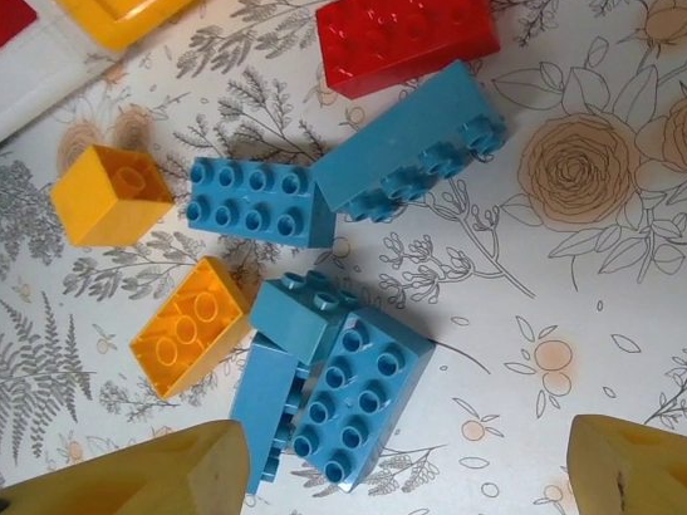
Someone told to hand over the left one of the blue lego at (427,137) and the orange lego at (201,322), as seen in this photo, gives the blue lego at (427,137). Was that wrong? Yes
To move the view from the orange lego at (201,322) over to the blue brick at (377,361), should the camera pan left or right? Right
